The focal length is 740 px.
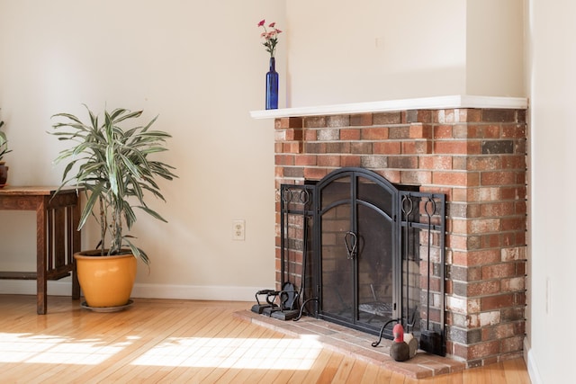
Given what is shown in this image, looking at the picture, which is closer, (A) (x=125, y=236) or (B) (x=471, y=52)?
(B) (x=471, y=52)

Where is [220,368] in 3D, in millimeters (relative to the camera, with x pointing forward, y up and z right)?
(3246, -772, -293)

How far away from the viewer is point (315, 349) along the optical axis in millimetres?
3541

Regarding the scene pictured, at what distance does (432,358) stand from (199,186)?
6.61 feet

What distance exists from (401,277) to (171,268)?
6.02 ft

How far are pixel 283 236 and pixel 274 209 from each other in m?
0.42

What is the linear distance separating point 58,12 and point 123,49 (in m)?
0.50

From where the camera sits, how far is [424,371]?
3.09m

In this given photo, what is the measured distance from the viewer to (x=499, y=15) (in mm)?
3322

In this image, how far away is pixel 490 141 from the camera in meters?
3.25

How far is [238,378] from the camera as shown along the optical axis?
3.10 m

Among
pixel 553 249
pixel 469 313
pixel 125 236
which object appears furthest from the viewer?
pixel 125 236

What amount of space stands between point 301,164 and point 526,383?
5.54 feet

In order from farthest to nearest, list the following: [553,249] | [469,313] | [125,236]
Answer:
[125,236] > [469,313] > [553,249]

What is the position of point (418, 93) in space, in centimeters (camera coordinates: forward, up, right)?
(347, 46, 61)

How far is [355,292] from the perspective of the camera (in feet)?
12.2

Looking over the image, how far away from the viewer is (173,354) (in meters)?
3.46

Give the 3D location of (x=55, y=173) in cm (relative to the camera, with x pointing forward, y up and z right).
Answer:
(488, 12, -153)

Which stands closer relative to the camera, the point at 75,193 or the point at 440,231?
the point at 440,231

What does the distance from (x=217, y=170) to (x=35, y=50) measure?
4.71ft

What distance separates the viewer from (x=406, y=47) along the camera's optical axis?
3498mm

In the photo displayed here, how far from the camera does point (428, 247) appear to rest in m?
3.31

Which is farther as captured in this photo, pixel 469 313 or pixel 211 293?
pixel 211 293
